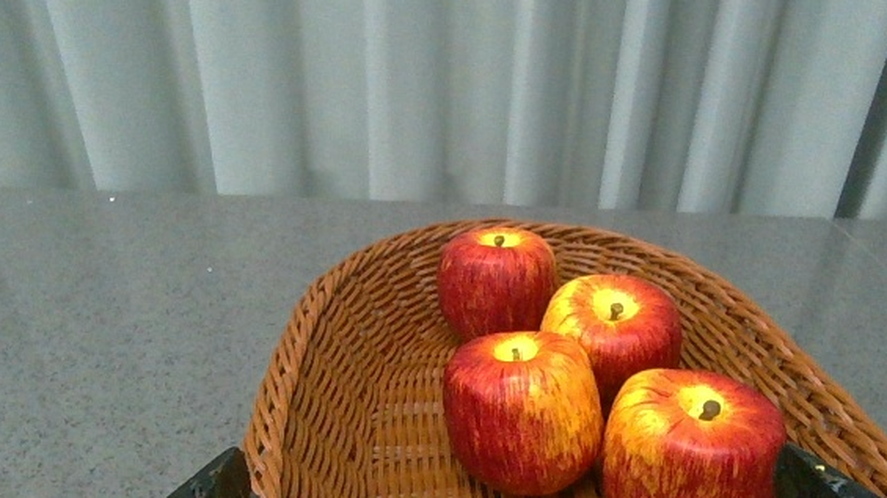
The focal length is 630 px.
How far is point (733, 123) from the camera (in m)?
0.600
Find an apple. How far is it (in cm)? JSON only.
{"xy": [523, 407], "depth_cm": 24.8}
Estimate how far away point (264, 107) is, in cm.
62.2
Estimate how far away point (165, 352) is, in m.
0.400
